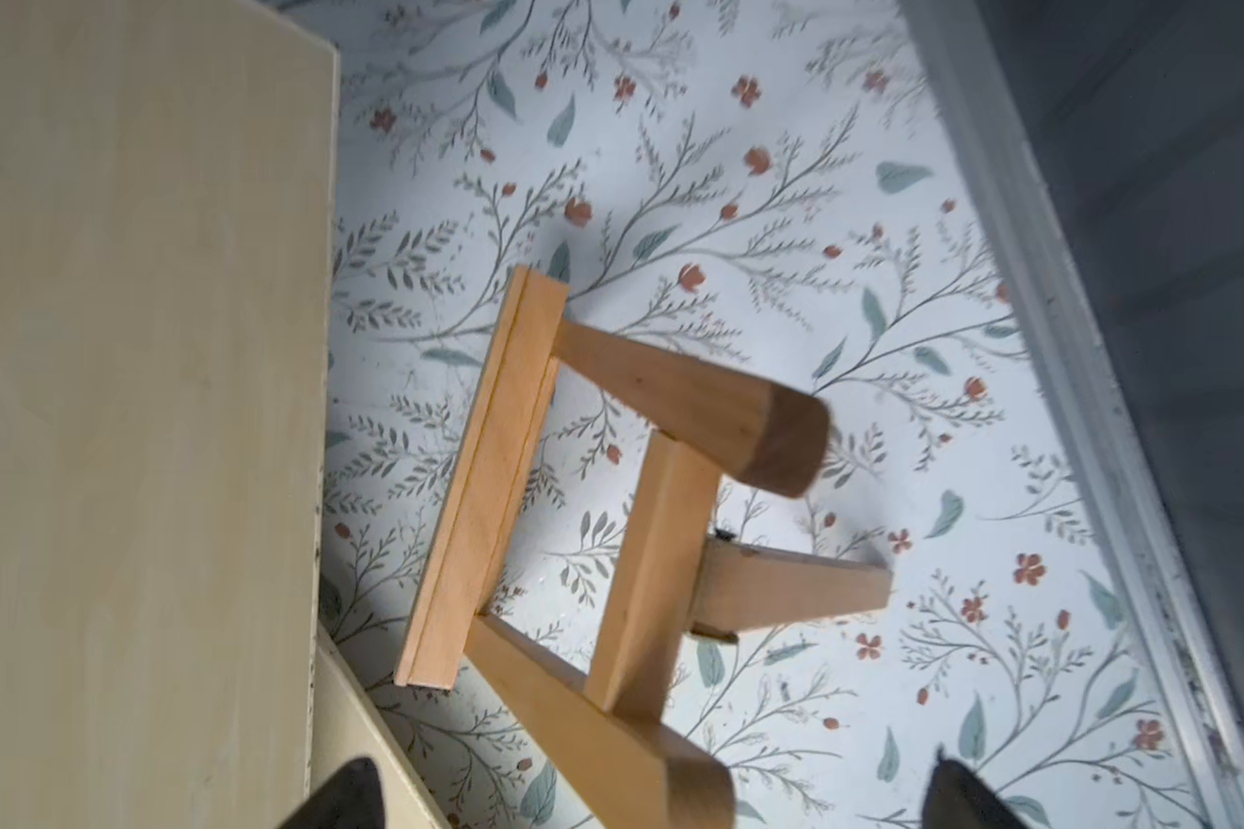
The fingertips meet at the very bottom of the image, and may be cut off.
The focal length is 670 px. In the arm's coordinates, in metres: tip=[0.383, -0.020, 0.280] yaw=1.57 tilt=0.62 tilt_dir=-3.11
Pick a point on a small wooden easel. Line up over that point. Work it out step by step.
Small wooden easel: at (734, 422)
Spot straight below the gripper: (669, 738)
Error right in the picture: about 0.013 m
Error up in the picture: about 0.054 m
Picture right, in the arm's axes = (cos(yaw), sin(yaw)) = (cos(1.57), sin(1.57)) = (0.001, 1.000)
Picture up, in the arm's axes = (-sin(yaw), cos(yaw)) = (-1.000, 0.001)
Move = error right * picture right + error up * picture up = 0.013 * (0.001, 1.000) + 0.054 * (-1.000, 0.001) = (-0.054, 0.013) m
New position = tip + move = (0.383, -0.020) + (-0.054, 0.013) = (0.329, -0.007) m
Length of the move = sqrt((-0.054)^2 + 0.013^2) = 0.056 m
Lined up already (within 0.02 m)? 0.056 >= 0.02, so no
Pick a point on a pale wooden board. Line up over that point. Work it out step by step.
Pale wooden board: at (35, 127)
Spot straight below the gripper: (669, 738)
Error right in the picture: about -0.149 m
Error up in the picture: about 0.121 m
Picture right, in the arm's axes = (cos(yaw), sin(yaw)) = (cos(1.57), sin(1.57)) = (0.001, 1.000)
Picture up, in the arm's axes = (-sin(yaw), cos(yaw)) = (-1.000, 0.001)
Move = error right * picture right + error up * picture up = -0.149 * (0.001, 1.000) + 0.121 * (-1.000, 0.001) = (-0.121, -0.149) m
New position = tip + move = (0.383, -0.020) + (-0.121, -0.149) = (0.262, -0.169) m
Length of the move = sqrt((-0.121)^2 + (-0.149)^2) = 0.192 m
Lined up already (within 0.02 m)? 0.192 >= 0.02, so no
